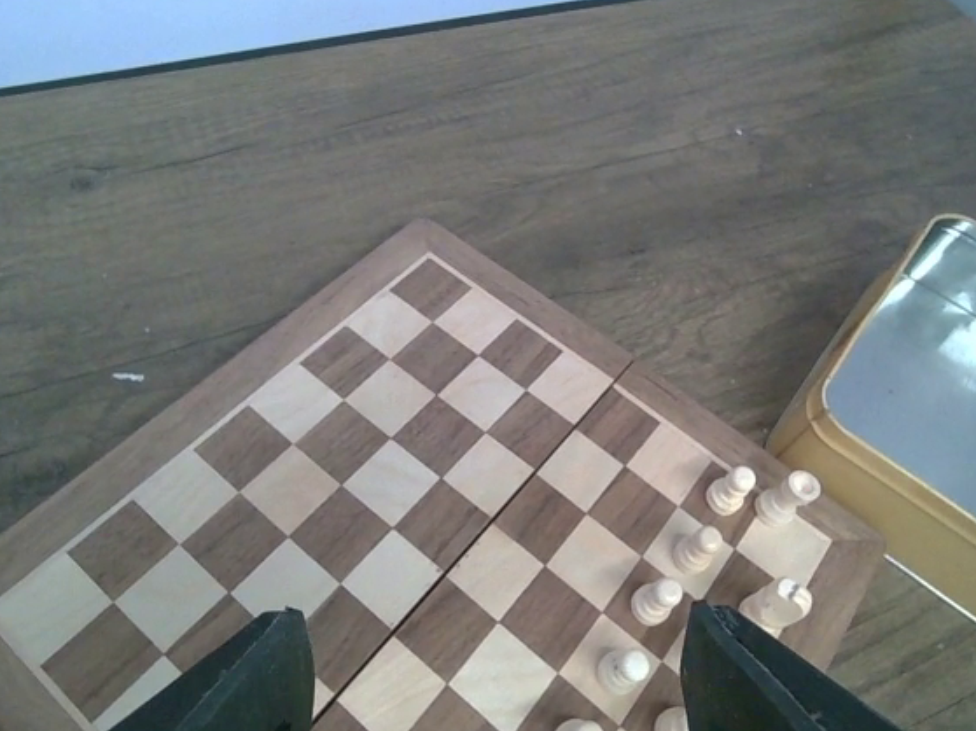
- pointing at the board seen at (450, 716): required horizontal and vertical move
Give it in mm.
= left 17 / down 142
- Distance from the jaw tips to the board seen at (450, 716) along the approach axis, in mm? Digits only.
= 109
